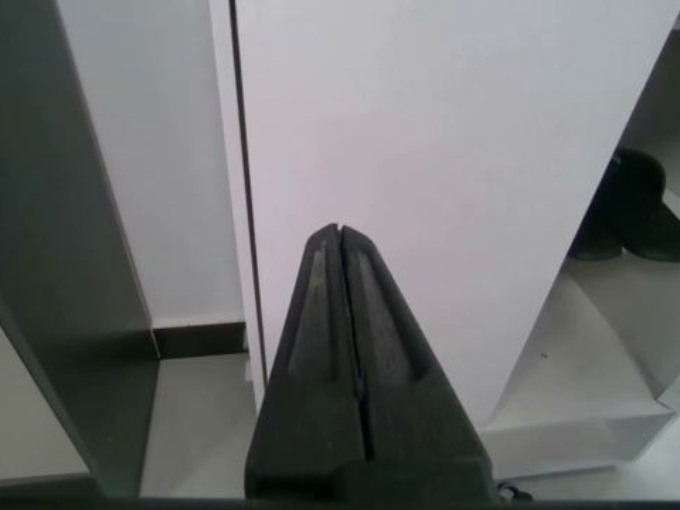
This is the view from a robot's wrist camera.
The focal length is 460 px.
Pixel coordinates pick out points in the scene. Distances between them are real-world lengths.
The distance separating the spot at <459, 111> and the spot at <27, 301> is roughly 0.356 metres.
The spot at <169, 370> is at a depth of 0.763 metres.
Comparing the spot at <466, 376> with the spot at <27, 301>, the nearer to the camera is the spot at <27, 301>.
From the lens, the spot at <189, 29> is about 0.481 metres away.
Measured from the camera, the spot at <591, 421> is 0.582 metres away.
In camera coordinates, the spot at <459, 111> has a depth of 0.291 metres.
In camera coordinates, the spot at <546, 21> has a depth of 0.270 metres.
